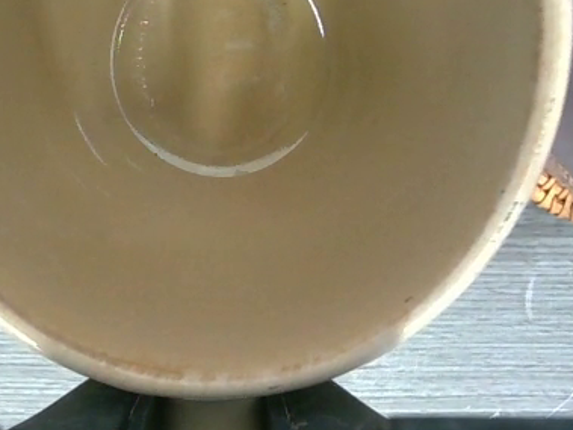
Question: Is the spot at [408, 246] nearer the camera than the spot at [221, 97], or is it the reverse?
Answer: spot at [408, 246]

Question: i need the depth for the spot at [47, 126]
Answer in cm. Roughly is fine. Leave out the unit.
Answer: 11

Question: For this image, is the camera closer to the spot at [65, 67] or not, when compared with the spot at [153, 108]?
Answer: Yes.

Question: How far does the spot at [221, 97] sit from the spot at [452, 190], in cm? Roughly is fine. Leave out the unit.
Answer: 7

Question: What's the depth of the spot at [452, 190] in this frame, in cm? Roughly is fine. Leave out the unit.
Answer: 9

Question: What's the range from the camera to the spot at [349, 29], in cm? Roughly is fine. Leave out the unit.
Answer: 13

